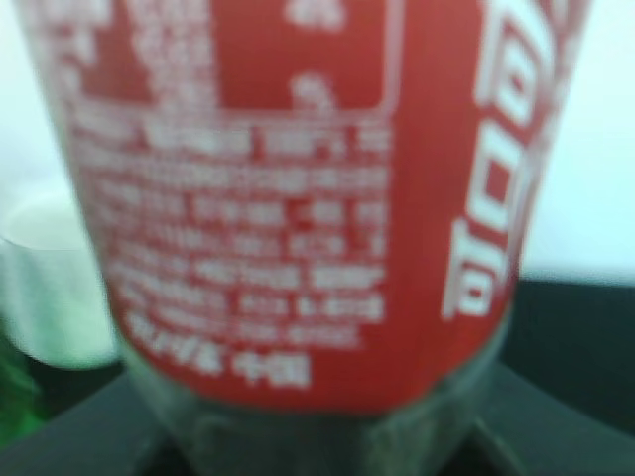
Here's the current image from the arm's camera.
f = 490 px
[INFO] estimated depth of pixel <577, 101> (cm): 36
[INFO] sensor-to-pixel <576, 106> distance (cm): 36
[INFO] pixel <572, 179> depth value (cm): 39
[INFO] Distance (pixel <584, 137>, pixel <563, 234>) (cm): 8
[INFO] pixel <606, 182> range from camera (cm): 39
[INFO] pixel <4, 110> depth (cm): 37
